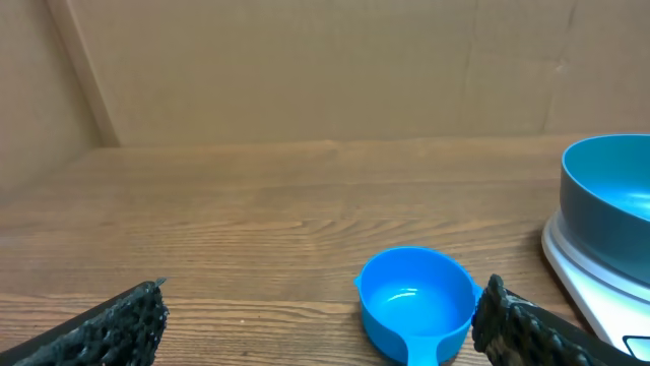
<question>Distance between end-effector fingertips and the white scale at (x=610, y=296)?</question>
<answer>281 millimetres</answer>
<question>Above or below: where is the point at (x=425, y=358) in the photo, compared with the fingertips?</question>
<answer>below</answer>
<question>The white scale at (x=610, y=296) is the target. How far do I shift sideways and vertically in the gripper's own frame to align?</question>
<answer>right by 224 millimetres, then down by 120 millimetres</answer>
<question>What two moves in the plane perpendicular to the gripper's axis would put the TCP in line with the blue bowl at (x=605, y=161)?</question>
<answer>right by 275 millimetres, then down by 49 millimetres</answer>
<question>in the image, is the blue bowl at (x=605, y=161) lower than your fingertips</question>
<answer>no</answer>
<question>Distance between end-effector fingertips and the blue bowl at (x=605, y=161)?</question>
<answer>360 millimetres</answer>
